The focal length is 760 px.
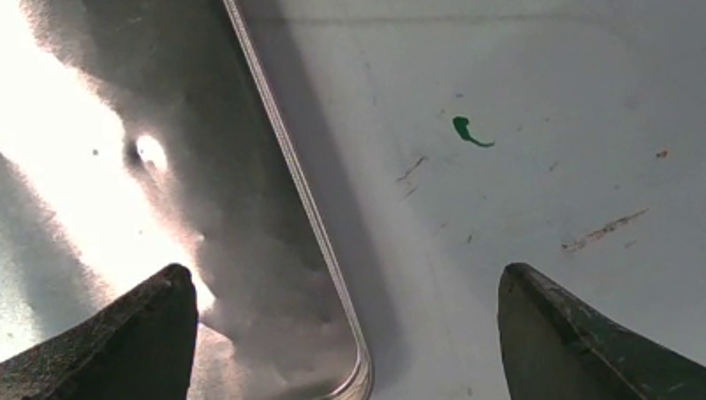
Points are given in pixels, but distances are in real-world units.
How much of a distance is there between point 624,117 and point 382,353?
0.095 m

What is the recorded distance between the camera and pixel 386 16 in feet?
0.649

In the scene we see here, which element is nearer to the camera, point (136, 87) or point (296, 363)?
point (136, 87)

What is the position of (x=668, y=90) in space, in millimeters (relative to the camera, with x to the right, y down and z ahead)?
(82, -28, 197)

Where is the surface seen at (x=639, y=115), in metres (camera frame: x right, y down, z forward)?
(0.075, -0.022, 0.199)

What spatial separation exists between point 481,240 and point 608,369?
12.2 cm

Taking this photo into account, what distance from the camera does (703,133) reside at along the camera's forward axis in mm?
199

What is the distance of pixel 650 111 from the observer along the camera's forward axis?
7.82 inches

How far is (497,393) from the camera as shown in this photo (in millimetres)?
225

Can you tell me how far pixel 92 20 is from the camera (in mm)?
203

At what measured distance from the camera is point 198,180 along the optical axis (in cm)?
21.3

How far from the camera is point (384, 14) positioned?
0.648ft

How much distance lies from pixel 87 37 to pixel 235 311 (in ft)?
0.287

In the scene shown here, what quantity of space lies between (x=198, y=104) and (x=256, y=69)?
0.064 ft

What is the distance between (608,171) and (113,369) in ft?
0.488

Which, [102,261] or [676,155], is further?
[102,261]

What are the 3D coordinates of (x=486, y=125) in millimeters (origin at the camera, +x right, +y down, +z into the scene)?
(36, -20, 204)

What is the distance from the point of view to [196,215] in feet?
0.710

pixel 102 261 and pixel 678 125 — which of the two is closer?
pixel 678 125

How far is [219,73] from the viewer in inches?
8.03

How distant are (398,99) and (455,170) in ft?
0.081
